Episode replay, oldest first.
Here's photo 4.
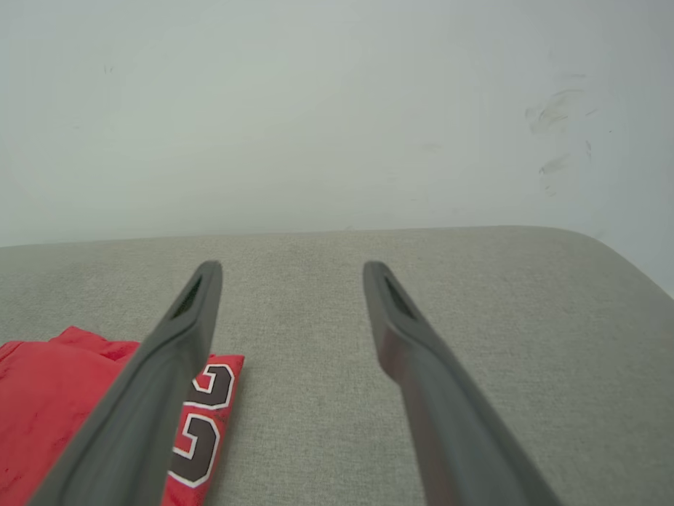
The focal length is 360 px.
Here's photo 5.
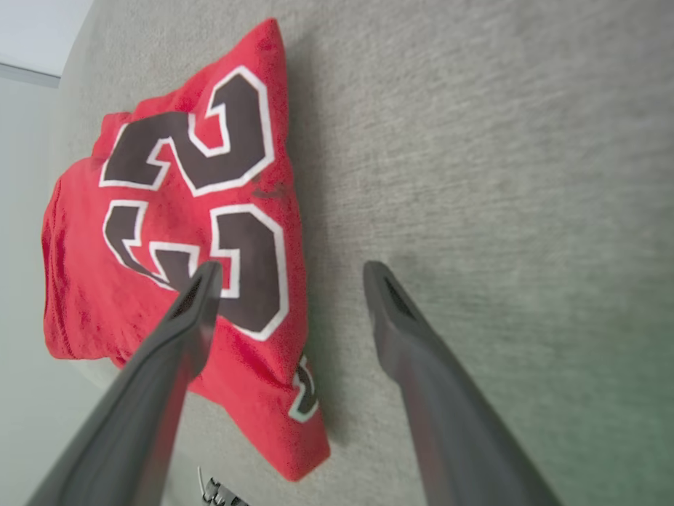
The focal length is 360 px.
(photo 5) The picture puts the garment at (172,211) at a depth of 12.2cm.
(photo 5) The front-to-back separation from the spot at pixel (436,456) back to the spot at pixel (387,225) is 4.4cm.
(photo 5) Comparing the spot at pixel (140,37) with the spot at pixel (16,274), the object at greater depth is the spot at pixel (16,274).
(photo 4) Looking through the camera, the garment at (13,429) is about 21.3cm away.
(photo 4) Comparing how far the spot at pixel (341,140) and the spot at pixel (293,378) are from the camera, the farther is the spot at pixel (341,140).
